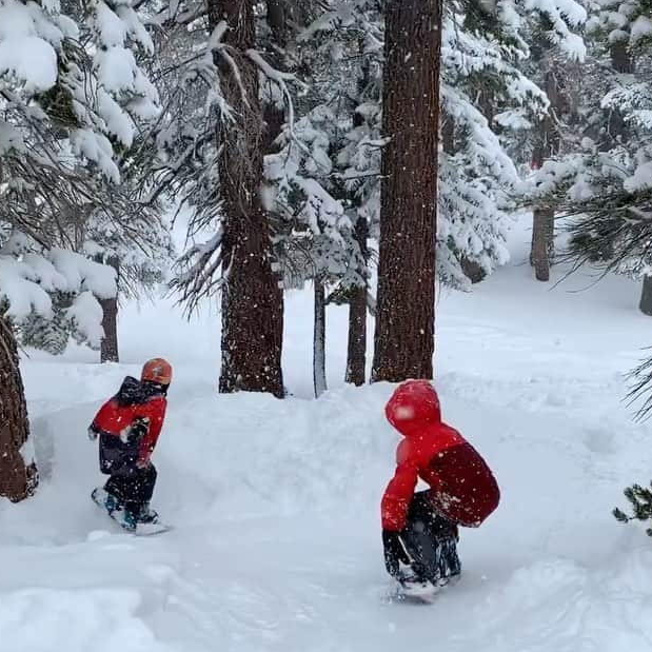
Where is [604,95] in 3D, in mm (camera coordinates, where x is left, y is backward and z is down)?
(-8492, -22487, -7044)

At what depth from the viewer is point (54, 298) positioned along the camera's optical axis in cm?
712

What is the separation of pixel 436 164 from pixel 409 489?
4687 mm

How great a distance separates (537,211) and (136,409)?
12.3 ft

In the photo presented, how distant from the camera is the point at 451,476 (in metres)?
5.07

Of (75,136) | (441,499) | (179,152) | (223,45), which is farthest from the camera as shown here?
(179,152)

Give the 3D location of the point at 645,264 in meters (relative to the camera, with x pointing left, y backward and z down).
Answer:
(-9.21, -21.35, -1.76)

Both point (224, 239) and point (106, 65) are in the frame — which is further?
point (224, 239)

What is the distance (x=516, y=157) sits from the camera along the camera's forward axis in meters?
26.8

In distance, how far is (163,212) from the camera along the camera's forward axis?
33.2ft

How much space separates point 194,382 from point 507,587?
7.40 metres

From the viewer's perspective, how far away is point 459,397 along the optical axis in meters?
9.33

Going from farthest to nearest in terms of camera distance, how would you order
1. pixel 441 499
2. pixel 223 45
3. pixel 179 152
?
1. pixel 179 152
2. pixel 223 45
3. pixel 441 499

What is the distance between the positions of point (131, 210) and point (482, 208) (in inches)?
301

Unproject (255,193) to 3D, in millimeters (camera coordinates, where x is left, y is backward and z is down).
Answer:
(866, -9144, -1631)

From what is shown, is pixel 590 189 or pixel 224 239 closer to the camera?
pixel 590 189

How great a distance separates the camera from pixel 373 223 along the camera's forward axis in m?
13.8

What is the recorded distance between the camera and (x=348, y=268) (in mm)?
13568

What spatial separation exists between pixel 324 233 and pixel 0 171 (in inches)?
272

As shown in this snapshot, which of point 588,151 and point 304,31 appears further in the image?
point 304,31

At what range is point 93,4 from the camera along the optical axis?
5755mm

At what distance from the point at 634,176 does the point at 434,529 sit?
278 cm

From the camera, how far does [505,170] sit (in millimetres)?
13983
